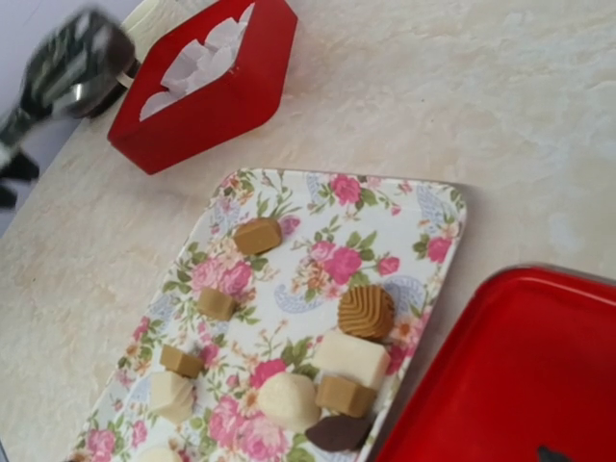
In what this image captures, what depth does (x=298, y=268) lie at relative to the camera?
30.9 centimetres

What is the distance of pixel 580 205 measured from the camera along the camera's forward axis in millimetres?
226

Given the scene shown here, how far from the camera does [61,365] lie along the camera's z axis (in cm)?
42.0

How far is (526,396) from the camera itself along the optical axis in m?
0.19

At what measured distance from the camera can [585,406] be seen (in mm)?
178

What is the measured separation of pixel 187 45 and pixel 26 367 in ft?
1.36

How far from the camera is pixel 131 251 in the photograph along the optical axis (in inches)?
17.77

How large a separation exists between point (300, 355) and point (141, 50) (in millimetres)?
507

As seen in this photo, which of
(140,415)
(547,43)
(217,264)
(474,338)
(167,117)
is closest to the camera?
(474,338)

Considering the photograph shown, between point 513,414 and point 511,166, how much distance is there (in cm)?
13.7

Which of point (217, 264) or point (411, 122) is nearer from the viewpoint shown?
point (411, 122)

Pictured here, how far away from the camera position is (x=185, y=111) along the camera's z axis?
0.43 metres

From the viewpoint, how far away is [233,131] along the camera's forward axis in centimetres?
44.4

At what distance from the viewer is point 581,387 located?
0.18m

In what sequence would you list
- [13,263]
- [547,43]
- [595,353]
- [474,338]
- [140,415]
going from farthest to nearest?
[13,263] > [140,415] > [547,43] > [474,338] > [595,353]

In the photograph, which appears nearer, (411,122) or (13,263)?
(411,122)

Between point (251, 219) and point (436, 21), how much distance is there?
0.719 feet

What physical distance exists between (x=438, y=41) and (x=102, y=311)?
368 mm

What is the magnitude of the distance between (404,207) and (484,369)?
0.361 feet

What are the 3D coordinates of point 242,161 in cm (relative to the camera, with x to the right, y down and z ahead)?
(-5.3, -6.1, 42.2)

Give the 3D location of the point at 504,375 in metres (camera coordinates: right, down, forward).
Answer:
(0.089, 0.064, 0.204)

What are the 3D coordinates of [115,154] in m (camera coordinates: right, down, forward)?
(-0.245, -0.100, 0.611)
